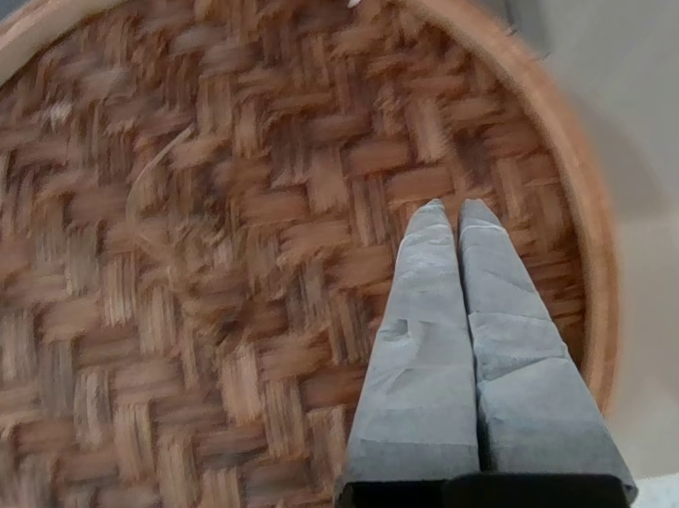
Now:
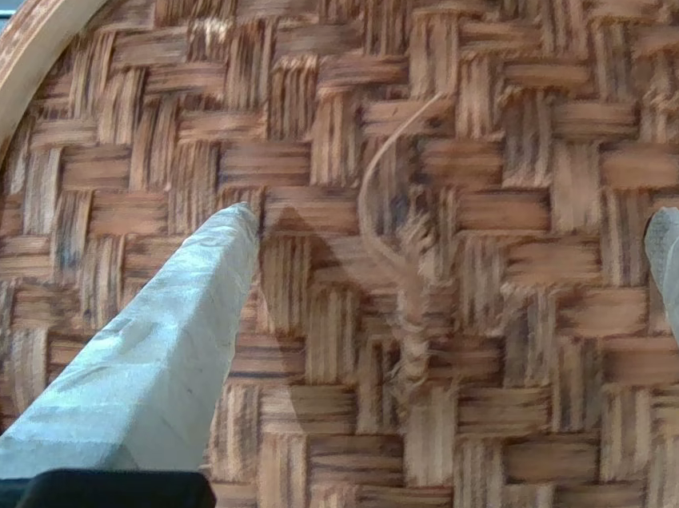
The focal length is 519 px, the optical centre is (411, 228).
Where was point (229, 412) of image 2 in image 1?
[87, 394]
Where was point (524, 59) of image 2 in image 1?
[282, 95]
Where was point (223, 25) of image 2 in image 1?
[64, 111]
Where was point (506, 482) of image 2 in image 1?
[305, 410]
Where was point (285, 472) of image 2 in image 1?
[134, 433]
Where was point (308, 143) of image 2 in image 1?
[129, 183]
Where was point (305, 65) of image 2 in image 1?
[124, 128]
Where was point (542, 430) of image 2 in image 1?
[326, 364]
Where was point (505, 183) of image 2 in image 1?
[273, 185]
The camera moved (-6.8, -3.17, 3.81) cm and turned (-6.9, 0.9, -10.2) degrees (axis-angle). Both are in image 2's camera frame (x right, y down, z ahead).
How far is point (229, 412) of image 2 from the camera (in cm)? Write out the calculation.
Same point in image 1: (87, 394)
Lens distortion: small
Without the rotation = (87, 394) rotated by (6.9, -0.9, 10.2) degrees = (65, 270)
Shift in x = 65 - 229 = -164 px
Pixels from centre = 65 - 411 = -346 px
Depth = (focal length * move right - pixels from centre * move ahead) / shift = (519 * (-6.8) - (-346) * 3.81) / (-164) = (-3529.2 - (-1318.26)) / (-164) = -2210.94 / (-164) = 13.5 cm
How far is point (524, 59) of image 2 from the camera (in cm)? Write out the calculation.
Same point in image 1: (282, 95)
Lens distortion: small
Without the rotation = (282, 95) rotated by (6.9, -0.9, 10.2) degrees = (300, 3)
Shift in x = 300 - 524 = -224 px
Pixels from centre = 300 - 411 = -111 px
Depth = (focal length * move right - pixels from centre * move ahead) / shift = (519 * (-6.8) - (-111) * 3.81) / (-224) = (-3529.2 - (-422.91)) / (-224) = -3106.29 / (-224) = 13.9 cm
